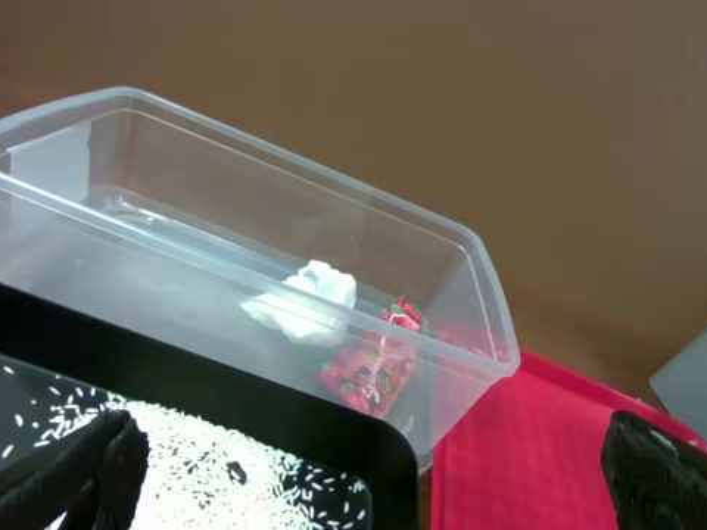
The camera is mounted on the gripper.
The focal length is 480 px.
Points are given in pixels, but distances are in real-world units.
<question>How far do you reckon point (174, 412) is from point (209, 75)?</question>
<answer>Roughly 0.413 meters.</answer>
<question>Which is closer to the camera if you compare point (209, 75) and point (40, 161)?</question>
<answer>Looks like point (40, 161).</answer>
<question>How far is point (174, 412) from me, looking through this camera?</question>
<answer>Close to 0.277 meters.</answer>
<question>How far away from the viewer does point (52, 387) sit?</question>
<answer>The depth is 0.264 meters.</answer>
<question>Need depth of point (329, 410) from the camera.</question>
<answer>Roughly 0.272 meters from the viewpoint.</answer>
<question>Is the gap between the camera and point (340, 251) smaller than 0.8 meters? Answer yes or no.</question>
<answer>Yes.</answer>
